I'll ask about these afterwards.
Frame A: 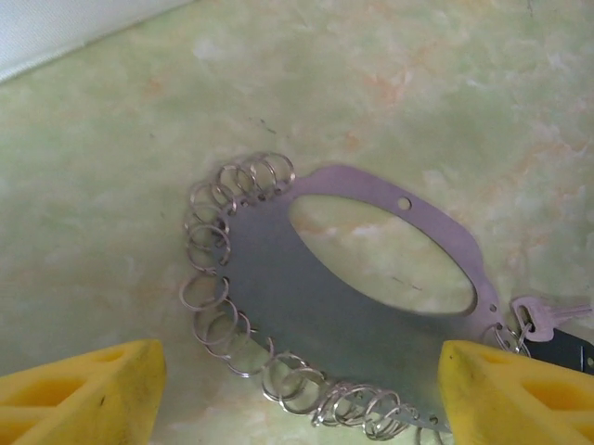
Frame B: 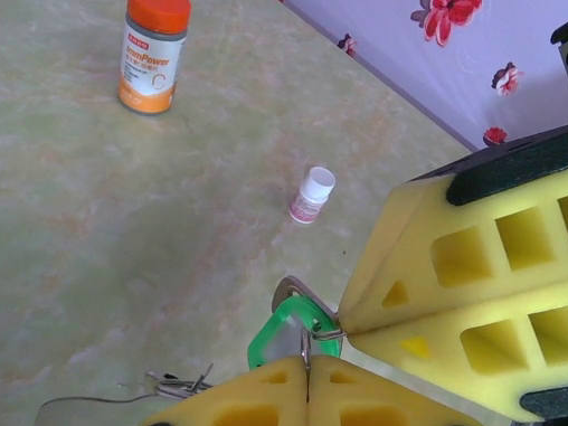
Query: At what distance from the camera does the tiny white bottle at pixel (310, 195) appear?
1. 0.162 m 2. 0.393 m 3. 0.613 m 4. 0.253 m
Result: 2
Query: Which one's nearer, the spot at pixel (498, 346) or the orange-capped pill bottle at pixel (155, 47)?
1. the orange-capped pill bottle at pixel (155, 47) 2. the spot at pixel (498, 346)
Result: 2
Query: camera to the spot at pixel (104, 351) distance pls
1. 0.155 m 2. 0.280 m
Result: 2
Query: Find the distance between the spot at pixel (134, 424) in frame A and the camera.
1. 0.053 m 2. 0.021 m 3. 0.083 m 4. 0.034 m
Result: 3
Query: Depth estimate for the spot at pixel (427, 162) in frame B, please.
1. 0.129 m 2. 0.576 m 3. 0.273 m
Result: 2
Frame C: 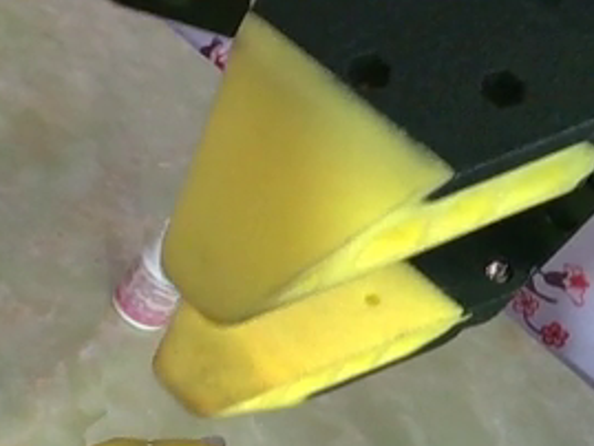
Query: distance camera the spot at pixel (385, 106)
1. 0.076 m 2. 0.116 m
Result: 2
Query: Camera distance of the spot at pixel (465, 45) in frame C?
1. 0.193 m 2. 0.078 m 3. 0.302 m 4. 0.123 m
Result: 4
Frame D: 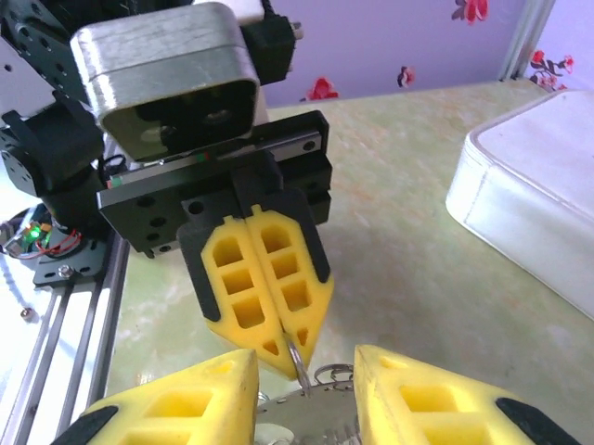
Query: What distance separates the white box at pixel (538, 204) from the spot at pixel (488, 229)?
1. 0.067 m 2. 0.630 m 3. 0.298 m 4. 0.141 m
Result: 1
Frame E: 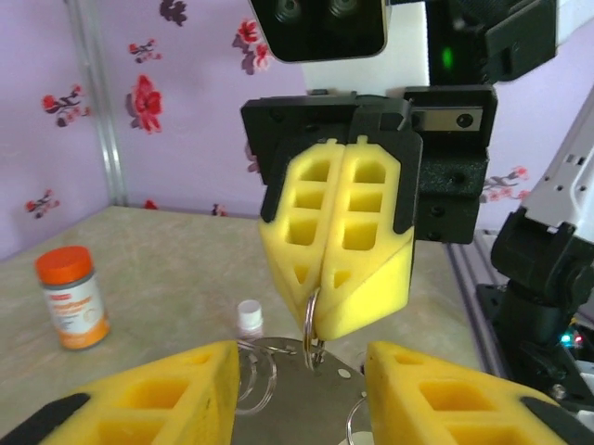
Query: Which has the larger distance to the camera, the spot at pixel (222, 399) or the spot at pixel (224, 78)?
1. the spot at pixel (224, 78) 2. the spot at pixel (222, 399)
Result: 1
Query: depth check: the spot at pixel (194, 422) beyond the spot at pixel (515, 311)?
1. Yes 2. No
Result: 2
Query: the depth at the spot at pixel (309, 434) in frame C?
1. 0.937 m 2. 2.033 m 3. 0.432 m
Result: 3
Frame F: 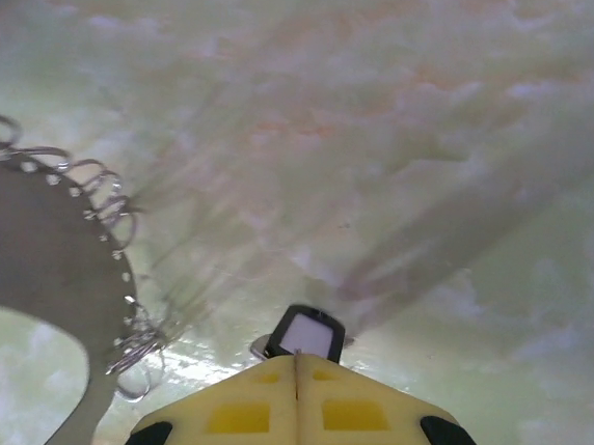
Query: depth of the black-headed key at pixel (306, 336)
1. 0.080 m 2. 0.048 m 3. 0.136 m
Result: 3
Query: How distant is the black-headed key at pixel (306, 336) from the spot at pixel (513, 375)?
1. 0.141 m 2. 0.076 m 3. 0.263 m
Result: 2
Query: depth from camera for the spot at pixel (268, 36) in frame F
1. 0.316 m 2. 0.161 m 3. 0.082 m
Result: 2
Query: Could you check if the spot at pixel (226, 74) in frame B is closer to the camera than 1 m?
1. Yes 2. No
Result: 1
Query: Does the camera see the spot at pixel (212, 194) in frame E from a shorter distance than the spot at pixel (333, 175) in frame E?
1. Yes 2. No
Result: 2
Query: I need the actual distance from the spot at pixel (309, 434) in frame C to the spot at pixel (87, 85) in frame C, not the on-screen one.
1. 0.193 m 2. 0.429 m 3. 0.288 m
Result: 3
